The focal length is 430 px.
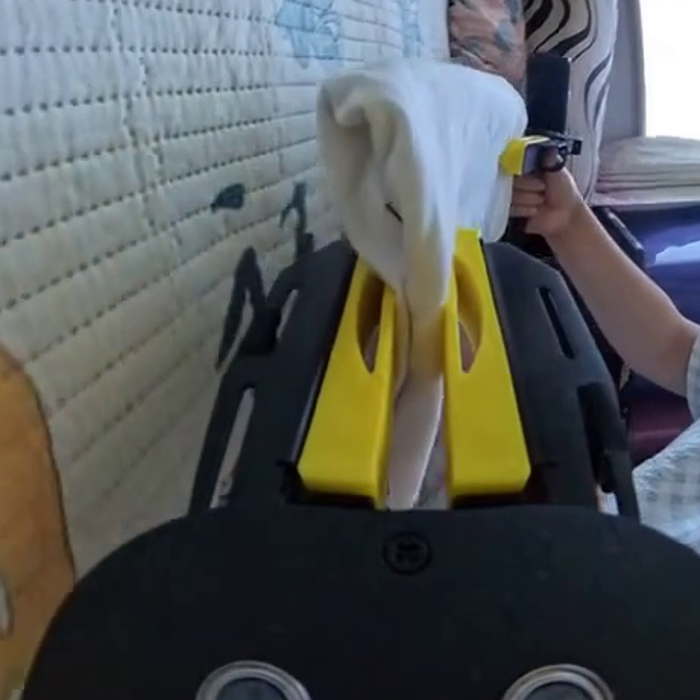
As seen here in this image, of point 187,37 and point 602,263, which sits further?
point 602,263

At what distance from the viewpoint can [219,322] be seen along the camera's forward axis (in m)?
0.155

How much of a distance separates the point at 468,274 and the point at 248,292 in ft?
0.323

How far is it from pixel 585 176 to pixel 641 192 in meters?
0.416

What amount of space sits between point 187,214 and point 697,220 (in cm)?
130.6

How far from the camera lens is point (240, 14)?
0.406 ft

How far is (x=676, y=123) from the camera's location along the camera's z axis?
1081mm

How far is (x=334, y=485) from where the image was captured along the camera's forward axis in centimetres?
7.2

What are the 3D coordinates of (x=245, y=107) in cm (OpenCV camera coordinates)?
(-4.3, -8.9, 14.2)

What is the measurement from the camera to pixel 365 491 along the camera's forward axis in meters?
0.071

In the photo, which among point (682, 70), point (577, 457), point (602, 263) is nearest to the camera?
point (577, 457)

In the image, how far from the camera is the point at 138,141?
0.106 meters

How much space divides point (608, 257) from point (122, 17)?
493mm

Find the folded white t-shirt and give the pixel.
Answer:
[425,160]

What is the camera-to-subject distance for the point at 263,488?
0.071m

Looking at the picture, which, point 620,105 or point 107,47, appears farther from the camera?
point 620,105

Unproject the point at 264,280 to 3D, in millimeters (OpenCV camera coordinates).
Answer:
(-36, -28, 178)

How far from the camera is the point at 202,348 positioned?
0.487 feet
